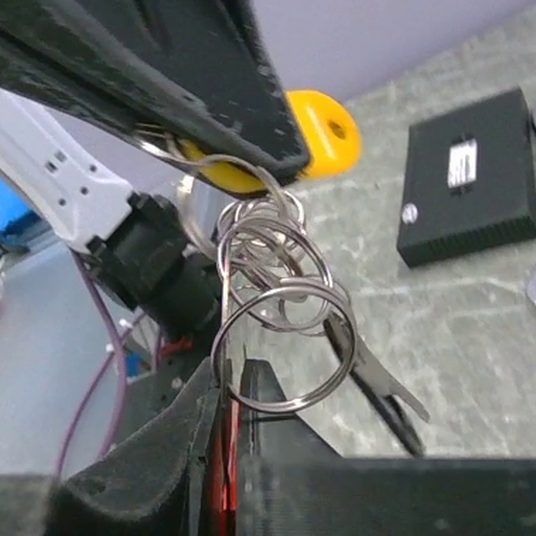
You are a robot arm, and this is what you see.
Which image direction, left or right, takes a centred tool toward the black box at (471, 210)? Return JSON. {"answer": "right"}
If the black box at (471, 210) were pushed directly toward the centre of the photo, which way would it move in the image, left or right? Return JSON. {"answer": "left"}
